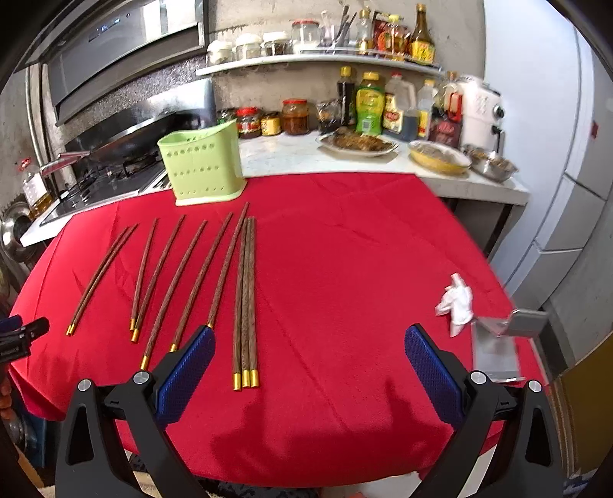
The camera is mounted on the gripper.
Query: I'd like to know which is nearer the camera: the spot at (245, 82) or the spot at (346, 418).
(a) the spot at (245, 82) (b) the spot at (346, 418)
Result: (b)
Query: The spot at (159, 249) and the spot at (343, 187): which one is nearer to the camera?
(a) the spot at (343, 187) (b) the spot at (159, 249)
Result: (b)
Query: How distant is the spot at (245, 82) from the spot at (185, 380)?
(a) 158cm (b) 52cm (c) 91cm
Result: (c)
